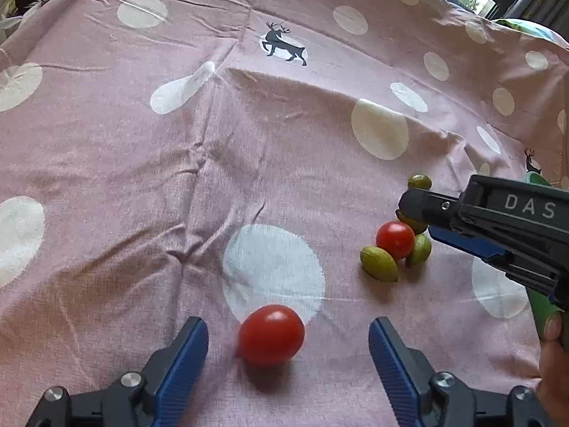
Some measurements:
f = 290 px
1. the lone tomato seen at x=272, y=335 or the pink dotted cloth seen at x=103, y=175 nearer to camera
the lone tomato
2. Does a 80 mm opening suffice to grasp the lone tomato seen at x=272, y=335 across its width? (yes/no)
yes
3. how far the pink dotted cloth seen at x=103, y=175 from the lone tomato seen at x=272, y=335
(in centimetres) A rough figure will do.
15 cm
